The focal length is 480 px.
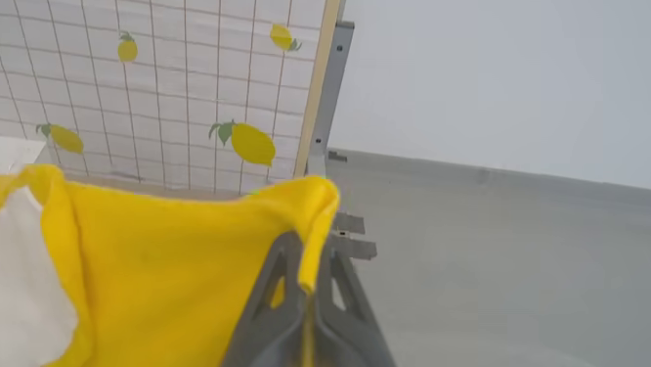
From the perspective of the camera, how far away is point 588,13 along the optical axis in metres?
0.88

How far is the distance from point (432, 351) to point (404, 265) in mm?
533

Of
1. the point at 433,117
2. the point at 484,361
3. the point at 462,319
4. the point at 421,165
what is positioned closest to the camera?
the point at 484,361

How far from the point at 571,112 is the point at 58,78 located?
3.192 ft

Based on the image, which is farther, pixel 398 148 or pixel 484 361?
pixel 398 148

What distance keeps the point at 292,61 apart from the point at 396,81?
1.011ft

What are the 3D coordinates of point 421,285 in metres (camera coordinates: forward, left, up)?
(0.952, -0.190, -0.200)

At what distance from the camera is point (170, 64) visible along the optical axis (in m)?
0.72

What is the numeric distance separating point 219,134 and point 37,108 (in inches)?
12.03

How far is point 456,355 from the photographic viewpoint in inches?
17.82

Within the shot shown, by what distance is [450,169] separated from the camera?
120.0 centimetres

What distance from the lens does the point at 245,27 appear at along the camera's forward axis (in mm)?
688

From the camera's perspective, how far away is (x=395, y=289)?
0.93 meters

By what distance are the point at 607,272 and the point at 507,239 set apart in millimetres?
221

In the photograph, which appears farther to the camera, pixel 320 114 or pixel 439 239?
pixel 439 239

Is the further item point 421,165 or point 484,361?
point 421,165

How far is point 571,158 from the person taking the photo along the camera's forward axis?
3.662ft

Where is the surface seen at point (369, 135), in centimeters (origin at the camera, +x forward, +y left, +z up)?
(106.0, -9.8, 10.3)

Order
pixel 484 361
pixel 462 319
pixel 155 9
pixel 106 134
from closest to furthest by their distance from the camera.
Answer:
pixel 484 361 → pixel 155 9 → pixel 106 134 → pixel 462 319

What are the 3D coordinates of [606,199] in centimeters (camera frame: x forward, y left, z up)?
(124.0, -70.0, -4.0)

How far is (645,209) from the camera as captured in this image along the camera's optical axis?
1245mm

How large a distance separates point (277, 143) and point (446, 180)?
1.689 ft

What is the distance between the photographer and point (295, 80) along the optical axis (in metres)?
0.75
